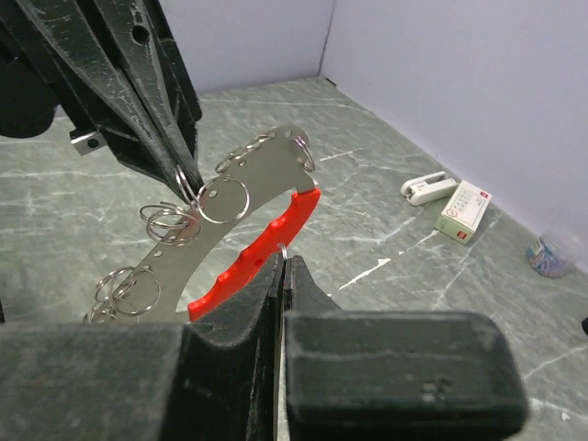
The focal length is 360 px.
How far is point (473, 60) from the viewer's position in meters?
0.622

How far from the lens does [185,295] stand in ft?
1.363

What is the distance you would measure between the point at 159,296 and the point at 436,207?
53.0 cm

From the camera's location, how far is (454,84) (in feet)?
2.175

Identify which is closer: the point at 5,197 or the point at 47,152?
the point at 5,197

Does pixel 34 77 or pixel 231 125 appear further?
pixel 231 125

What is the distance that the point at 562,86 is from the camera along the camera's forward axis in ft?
1.743

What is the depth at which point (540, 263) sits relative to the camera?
0.540 metres

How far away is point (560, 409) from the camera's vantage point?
40.1 centimetres

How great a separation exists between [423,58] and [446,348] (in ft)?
2.525

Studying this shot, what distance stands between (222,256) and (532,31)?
0.563 meters

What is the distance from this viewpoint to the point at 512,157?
623 millimetres

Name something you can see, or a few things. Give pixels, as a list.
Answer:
- red oblong fob [262, 253]

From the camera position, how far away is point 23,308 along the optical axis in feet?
1.219

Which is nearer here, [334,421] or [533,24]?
[334,421]

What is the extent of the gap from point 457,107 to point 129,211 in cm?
59.3

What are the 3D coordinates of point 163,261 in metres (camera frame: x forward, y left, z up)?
(0.179, 0.069, -0.022)

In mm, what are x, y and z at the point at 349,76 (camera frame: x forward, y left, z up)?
(861, -116, 337)
